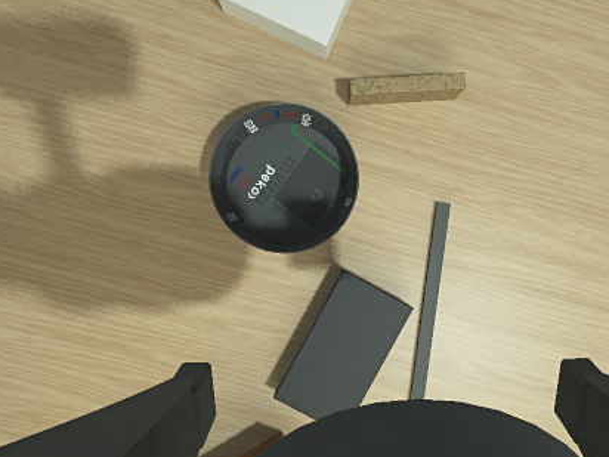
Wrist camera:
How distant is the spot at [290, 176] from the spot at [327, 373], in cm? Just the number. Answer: 13
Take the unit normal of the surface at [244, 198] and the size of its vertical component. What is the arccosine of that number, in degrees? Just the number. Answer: 0
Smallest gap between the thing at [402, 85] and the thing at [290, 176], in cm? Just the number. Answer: 2
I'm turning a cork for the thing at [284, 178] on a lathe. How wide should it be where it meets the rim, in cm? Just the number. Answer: 9
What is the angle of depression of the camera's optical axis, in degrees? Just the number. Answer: 87
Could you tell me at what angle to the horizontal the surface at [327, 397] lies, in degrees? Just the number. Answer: 0
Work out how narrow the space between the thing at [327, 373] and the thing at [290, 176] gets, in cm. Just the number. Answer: 2
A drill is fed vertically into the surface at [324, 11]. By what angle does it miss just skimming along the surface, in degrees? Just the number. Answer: 90
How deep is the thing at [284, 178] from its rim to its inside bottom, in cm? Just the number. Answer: 3
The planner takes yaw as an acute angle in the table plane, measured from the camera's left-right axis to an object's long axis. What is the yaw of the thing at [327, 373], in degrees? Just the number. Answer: 61
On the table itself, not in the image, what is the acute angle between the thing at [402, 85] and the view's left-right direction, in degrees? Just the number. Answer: 4
